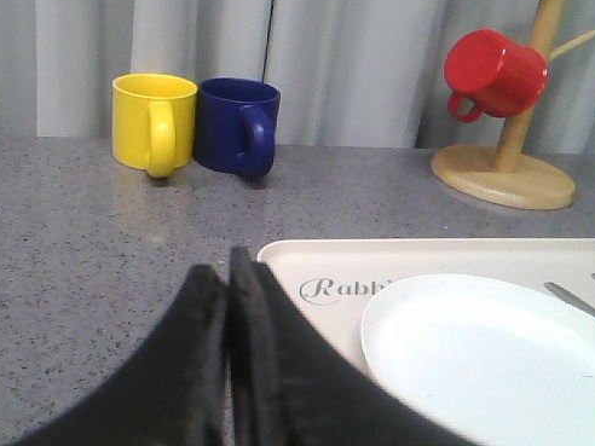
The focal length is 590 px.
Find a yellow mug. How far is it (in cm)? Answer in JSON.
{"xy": [154, 104], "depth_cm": 57.6}
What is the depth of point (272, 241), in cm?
50.4
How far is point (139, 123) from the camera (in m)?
0.591
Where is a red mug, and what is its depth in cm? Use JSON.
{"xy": [495, 73], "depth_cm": 55.4}
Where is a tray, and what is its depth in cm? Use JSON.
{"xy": [330, 278], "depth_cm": 45.7}
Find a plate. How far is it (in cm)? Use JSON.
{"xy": [497, 360], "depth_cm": 38.7}
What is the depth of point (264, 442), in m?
0.075
